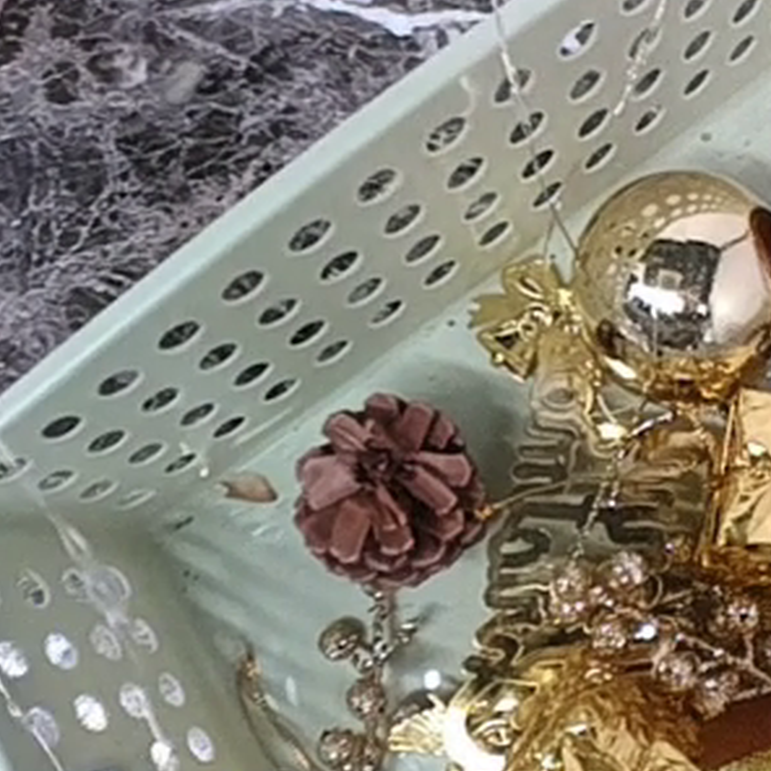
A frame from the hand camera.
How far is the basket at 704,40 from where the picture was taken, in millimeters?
162 millimeters or so.
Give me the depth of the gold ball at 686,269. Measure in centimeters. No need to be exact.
About 15 centimeters.
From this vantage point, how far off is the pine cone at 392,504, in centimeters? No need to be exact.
The depth is 17 centimeters.
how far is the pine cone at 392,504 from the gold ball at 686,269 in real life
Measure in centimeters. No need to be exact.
Roughly 7 centimeters.
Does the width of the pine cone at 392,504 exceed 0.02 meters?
Yes.
